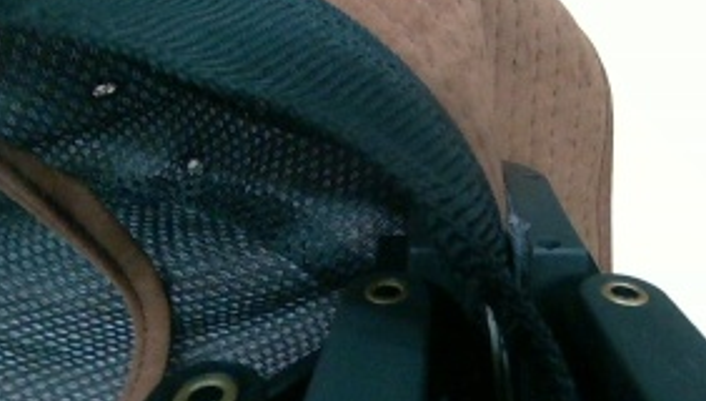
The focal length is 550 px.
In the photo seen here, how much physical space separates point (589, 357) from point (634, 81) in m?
0.218

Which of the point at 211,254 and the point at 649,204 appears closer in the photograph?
the point at 211,254

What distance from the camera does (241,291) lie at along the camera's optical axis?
5.23 inches

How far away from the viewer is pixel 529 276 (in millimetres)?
78

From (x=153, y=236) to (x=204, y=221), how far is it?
14 millimetres

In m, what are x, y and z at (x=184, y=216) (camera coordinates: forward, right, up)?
(0.139, -0.041, -0.004)

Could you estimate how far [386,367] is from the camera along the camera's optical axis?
0.062 meters

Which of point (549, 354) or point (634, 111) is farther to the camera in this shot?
point (634, 111)

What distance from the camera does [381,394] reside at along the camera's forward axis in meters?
0.058

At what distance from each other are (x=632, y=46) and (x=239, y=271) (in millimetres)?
224

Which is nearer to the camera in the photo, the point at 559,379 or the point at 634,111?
the point at 559,379

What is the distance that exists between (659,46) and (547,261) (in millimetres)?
233

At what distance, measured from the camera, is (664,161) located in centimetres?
21.7

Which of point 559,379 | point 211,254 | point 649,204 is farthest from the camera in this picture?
point 649,204

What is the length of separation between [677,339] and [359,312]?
3.9cm

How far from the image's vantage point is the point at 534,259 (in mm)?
77

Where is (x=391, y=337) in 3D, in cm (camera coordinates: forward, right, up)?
(6.7, 0.5, -1.7)

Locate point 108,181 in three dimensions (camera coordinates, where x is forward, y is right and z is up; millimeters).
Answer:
(140, -59, 5)

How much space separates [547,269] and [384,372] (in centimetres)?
3.1

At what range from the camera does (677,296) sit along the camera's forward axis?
0.186m

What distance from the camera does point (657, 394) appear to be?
2.07 inches

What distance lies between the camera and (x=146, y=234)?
0.465ft

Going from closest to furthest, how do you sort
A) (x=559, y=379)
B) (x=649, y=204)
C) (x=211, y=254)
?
(x=559, y=379)
(x=211, y=254)
(x=649, y=204)
